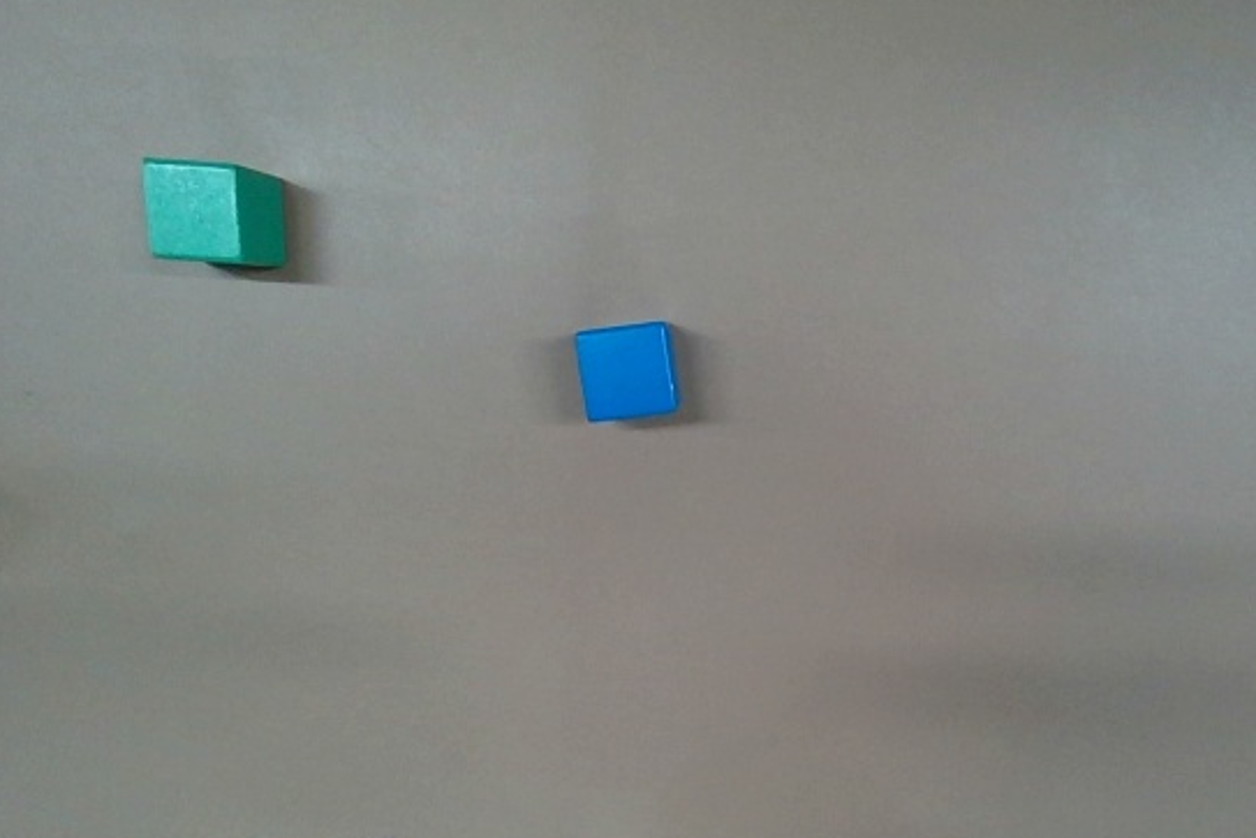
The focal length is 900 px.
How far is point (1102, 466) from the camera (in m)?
0.547
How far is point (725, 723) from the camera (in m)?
0.587
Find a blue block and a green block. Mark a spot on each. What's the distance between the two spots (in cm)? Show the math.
Blue block: pixel (625, 364), depth ≈ 48.8 cm
Green block: pixel (213, 214), depth ≈ 46.4 cm
Gap in the image plane ≈ 22.6 cm
Depth gap = 48.8 - 46.4 = 2.4 cm
Straight-line distance = √(gap in the image plane² + depth gap²) = √(22.6² + 2.4²) = 22.7 cm
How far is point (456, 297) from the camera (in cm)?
52.3
